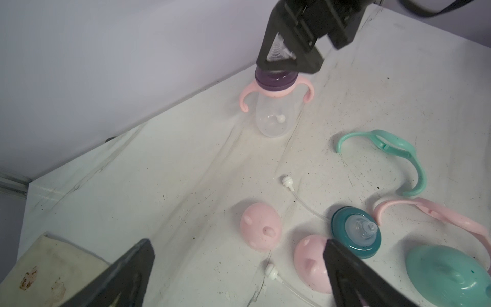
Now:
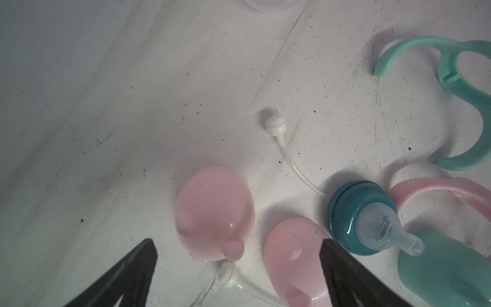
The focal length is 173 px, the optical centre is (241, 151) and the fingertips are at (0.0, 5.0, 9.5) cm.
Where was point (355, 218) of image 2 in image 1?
[343, 226]
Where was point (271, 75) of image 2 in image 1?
[282, 160]
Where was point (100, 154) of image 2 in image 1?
[205, 204]
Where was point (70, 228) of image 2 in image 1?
[188, 243]
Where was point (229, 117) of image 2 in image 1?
[263, 181]
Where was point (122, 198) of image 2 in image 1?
[213, 225]
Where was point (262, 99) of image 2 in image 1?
[279, 171]
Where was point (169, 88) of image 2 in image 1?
[236, 172]
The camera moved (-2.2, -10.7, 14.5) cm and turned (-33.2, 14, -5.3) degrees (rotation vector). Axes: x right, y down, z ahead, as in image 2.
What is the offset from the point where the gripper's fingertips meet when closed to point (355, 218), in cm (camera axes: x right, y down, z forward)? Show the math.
Match in image 1: (343, 226)
Lens distortion: small
Without the rotation = (343, 226) rotated by (33.2, -14, 5.3) degrees = (285, 125)
Shift in y = 125 - 218 = -93 px
Pixels from centre = 125 - 151 = -26 px
Depth = (focal length * move down - pixels from centre * move ahead) / shift = (173 * (-10.7) - (-26) * 14.5) / (-93) = (-1851.1 - (-377)) / (-93) = -1474.1 / (-93) = 15.9 cm
Right of the camera: about 10.5 cm
Down from the camera: about 5.8 cm
Offset = (right, down, depth) - fingertips = (10.5, 5.8, 15.9) - (0.0, 5.0, 9.5) = (10.5, 0.8, 6.4) cm
Would the fingertips close on that exact spot? no
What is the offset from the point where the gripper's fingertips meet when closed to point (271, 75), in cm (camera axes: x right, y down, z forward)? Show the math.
Match in image 1: (282, 160)
Lens distortion: small
Without the rotation = (282, 160) rotated by (33.2, -14, 5.3) degrees = (245, 54)
Shift in x = 245 - 271 = -26 px
Pixels from centre = 245 - 241 = 4 px
Depth = (focal length * move right - pixels from centre * move ahead) / shift = (173 * (-2.2) - 4 * 14.5) / (-26) = (-380.6 - 58) / (-26) = -438.6 / (-26) = 16.9 cm
Right of the camera: about 2.9 cm
Down from the camera: about -7.0 cm
Offset = (right, down, depth) - fingertips = (2.9, -7.0, 16.9) - (0.0, 5.0, 9.5) = (2.9, -12.0, 7.4) cm
Would the fingertips close on that exact spot? no
